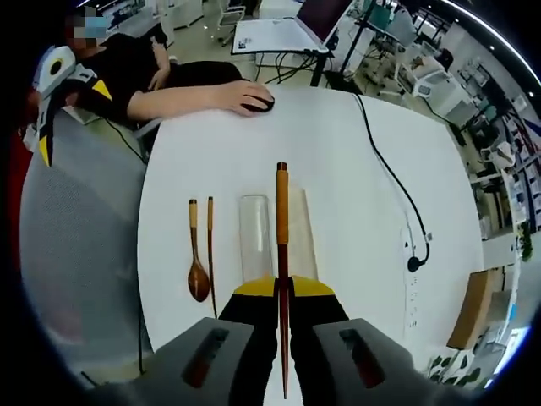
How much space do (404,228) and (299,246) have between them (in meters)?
0.27

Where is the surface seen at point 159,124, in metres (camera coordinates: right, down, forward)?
(-0.446, -0.269, 0.513)

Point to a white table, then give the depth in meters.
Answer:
[337,169], 0.374 meters

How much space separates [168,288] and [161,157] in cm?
28.1

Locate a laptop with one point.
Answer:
(278,29)

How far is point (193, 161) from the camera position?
1.122 feet

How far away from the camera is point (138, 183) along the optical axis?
0.31m

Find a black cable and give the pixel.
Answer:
[390, 173]

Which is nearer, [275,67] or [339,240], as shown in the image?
[339,240]

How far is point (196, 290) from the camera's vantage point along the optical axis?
0.24m

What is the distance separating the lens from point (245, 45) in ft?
1.17

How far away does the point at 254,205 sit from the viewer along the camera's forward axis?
12.81 inches

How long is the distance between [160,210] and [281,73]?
2006mm

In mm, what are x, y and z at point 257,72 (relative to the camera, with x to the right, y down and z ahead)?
(-243, -1365, 1598)

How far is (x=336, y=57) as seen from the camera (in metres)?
1.38

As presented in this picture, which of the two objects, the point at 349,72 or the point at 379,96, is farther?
the point at 379,96

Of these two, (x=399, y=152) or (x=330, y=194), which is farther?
(x=399, y=152)

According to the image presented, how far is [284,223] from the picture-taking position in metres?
0.13

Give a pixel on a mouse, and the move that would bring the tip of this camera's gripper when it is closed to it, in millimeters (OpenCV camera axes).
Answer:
[270,106], offset (-35, -277, 268)

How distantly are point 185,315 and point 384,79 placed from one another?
288.7 centimetres

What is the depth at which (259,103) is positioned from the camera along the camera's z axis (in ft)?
1.22
